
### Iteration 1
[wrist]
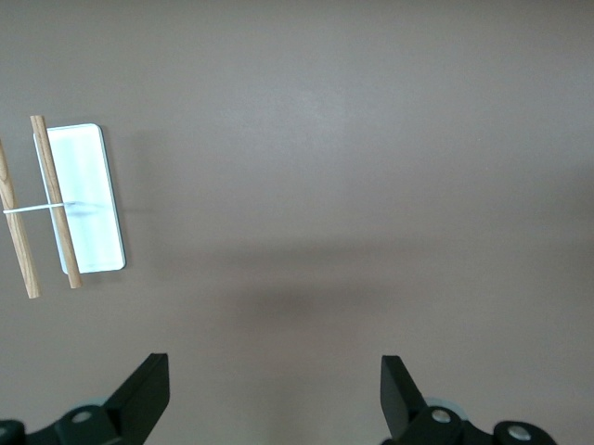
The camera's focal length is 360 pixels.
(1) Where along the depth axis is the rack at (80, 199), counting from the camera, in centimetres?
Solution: 57.8 centimeters
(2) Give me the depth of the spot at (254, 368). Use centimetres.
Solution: 63.6 centimeters
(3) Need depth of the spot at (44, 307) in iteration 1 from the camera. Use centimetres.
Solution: 62.5 centimeters
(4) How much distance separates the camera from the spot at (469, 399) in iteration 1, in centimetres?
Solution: 63.5 centimeters

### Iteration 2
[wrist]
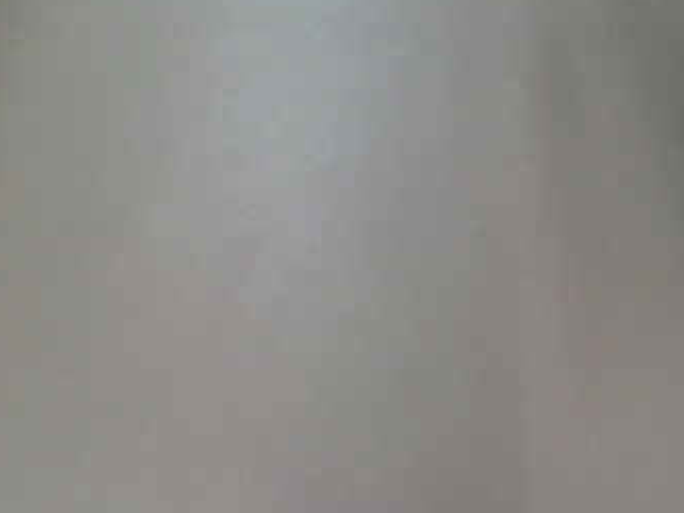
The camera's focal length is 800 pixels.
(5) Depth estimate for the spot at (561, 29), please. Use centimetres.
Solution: 55.0 centimeters
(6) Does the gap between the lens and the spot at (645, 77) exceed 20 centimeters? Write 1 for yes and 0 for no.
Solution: 1

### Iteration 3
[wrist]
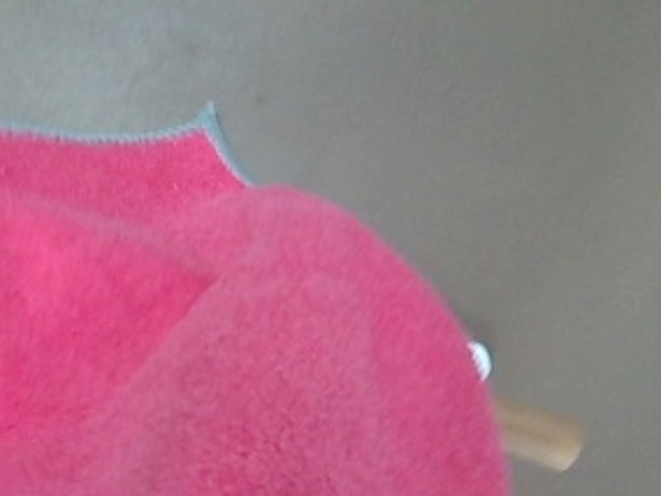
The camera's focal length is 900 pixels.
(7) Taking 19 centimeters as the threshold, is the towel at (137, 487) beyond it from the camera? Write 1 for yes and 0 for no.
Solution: 0
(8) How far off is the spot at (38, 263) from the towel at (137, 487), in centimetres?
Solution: 5.4 centimeters
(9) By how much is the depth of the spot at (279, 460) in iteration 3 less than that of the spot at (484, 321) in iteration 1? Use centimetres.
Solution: 48.7 centimeters
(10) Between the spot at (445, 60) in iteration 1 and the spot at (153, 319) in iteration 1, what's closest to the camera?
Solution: the spot at (445, 60) in iteration 1
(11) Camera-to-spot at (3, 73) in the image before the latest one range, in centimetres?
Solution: 55.9 centimeters
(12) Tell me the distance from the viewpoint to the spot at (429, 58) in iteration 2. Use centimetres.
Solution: 54.3 centimeters
